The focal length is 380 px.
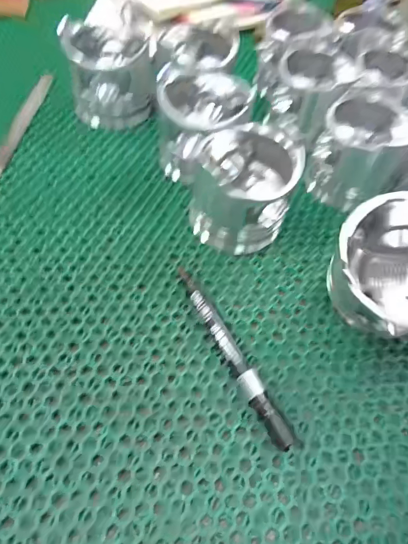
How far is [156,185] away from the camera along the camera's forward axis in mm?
405

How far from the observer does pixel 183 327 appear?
31.7cm

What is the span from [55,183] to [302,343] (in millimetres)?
288

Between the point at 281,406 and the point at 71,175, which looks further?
the point at 71,175

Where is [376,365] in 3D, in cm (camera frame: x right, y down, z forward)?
(14.2, 7.7, 31.2)

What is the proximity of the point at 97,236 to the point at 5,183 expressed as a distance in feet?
0.389

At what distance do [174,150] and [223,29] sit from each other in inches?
6.51

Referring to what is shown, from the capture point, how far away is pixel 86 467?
0.257 m

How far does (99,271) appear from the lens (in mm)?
340

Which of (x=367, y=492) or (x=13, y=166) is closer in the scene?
(x=367, y=492)

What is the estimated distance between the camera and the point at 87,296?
1.068 feet

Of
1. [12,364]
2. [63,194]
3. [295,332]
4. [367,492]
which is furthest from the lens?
[63,194]

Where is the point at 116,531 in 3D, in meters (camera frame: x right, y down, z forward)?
(-0.056, 0.165, 0.240)

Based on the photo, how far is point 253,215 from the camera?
1.043ft

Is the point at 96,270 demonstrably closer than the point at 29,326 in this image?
No

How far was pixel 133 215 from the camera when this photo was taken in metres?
0.378

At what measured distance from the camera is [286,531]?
247mm

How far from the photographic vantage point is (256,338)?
0.315 meters

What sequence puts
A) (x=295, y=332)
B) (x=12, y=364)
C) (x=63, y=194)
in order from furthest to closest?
(x=63, y=194)
(x=295, y=332)
(x=12, y=364)

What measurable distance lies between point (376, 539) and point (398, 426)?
78 millimetres

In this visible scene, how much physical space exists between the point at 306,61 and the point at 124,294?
1.142ft

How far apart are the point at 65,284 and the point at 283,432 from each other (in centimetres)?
21.4

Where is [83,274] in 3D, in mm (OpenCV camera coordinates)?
(-107, 2, 337)
